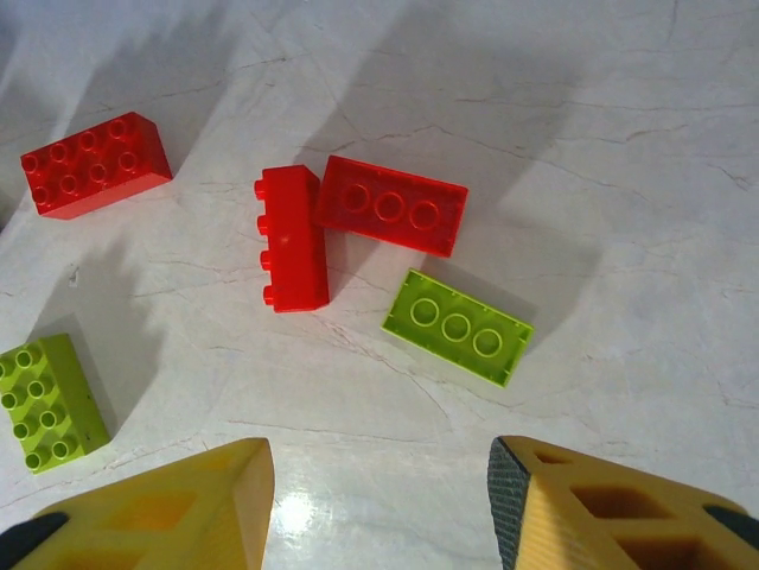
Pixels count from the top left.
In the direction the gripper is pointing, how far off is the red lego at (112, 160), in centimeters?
15.8cm

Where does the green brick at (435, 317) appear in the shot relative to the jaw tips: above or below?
Above

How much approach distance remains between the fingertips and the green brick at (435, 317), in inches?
4.7in

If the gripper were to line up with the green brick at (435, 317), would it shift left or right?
Right

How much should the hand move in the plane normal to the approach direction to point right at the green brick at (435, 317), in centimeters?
Right by 2.6cm and down by 3.6cm

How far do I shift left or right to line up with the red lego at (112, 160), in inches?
Left by 5.1in

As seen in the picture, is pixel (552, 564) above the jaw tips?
No

